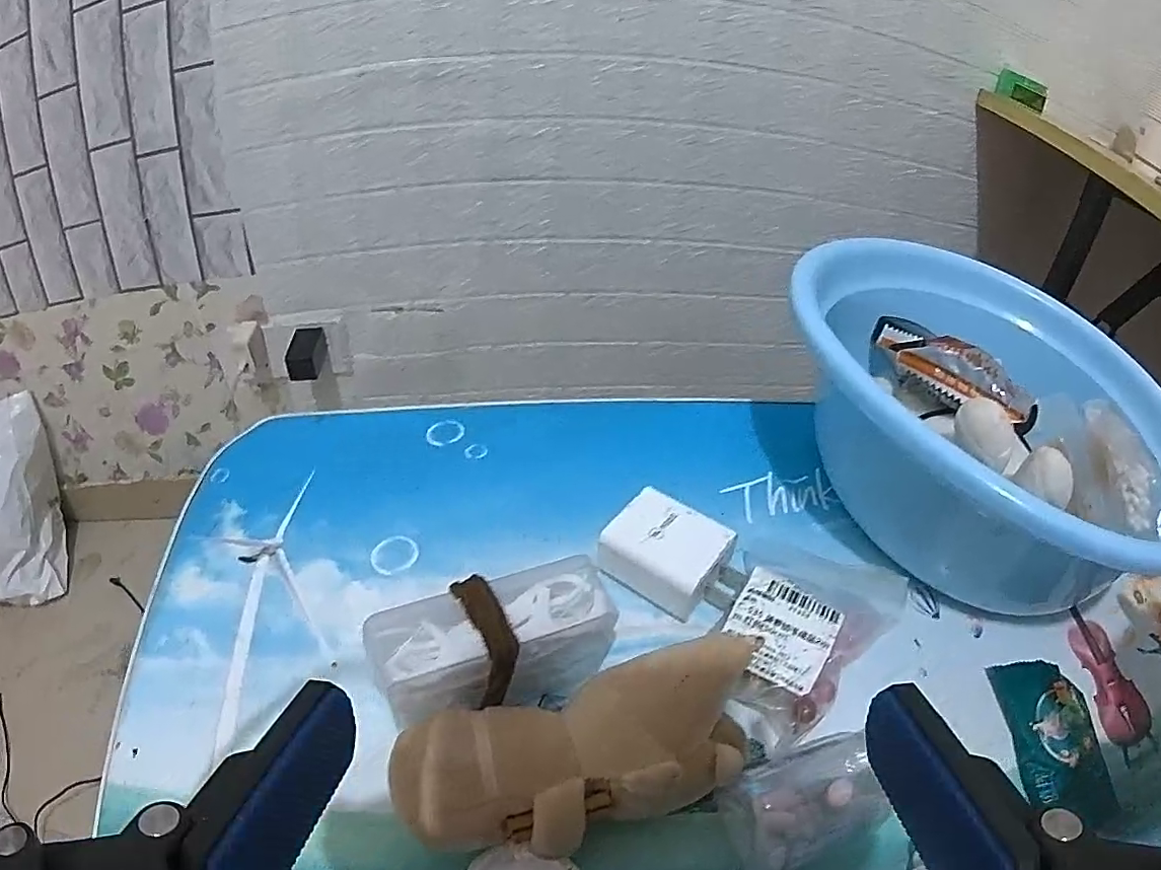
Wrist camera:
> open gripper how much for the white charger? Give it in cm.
about 4.6 centimeters
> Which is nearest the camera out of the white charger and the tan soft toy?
the tan soft toy
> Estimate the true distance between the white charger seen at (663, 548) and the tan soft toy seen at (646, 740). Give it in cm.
about 9.0 centimeters
